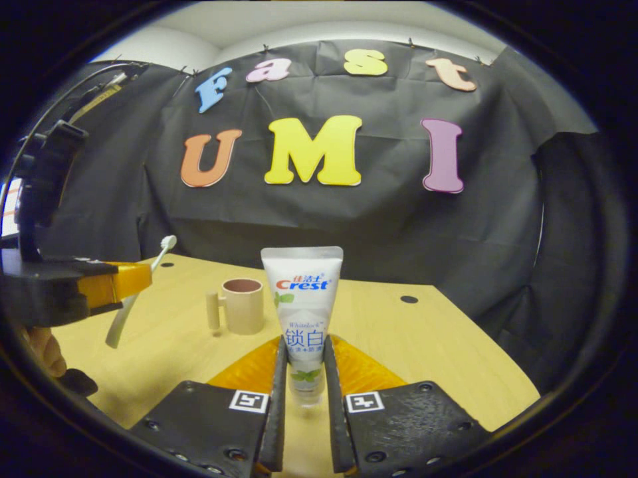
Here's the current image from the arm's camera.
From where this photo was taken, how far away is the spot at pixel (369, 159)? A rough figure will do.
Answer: 68 centimetres
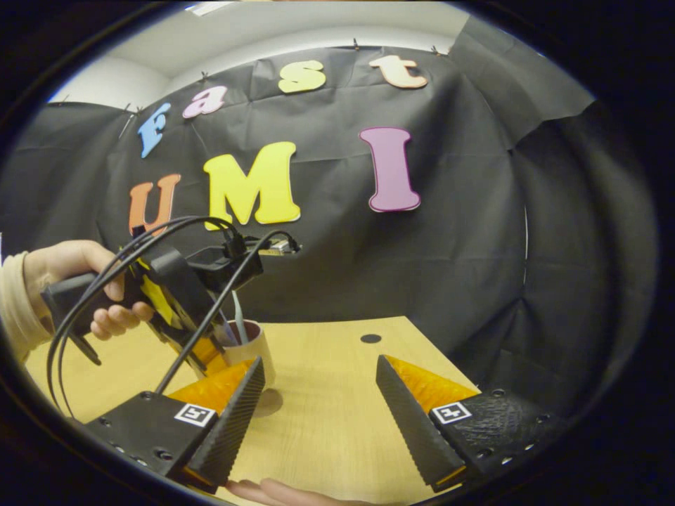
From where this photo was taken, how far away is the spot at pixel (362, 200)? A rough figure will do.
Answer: 65 centimetres
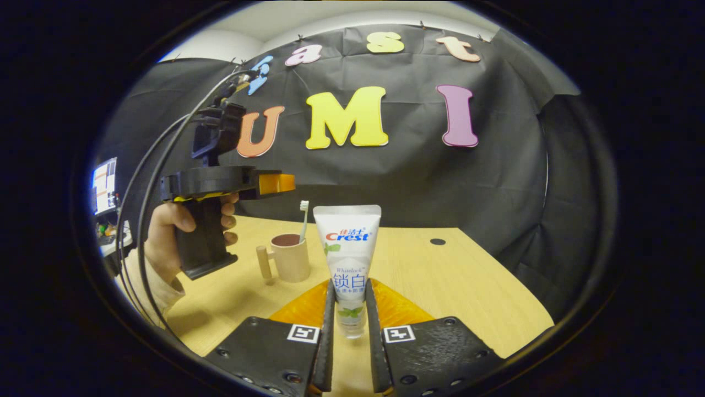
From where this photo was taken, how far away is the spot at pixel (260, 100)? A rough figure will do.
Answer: 73 centimetres
